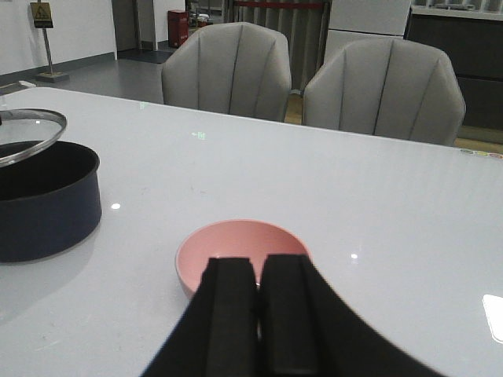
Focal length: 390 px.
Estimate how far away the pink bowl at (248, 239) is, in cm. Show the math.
Physical size ≈ 13.2 cm
Edge pixels: (175, 265), (298, 238)
Apparent size = √((298 − 175)² + (265 − 238)²) = 126 px
Depth = focal length × physical size ÷ apparent size = 390 × 13.2 ÷ 126 = 40.9 cm
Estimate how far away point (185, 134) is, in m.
0.839
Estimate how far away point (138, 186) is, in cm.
62.2
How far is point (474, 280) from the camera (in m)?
0.463
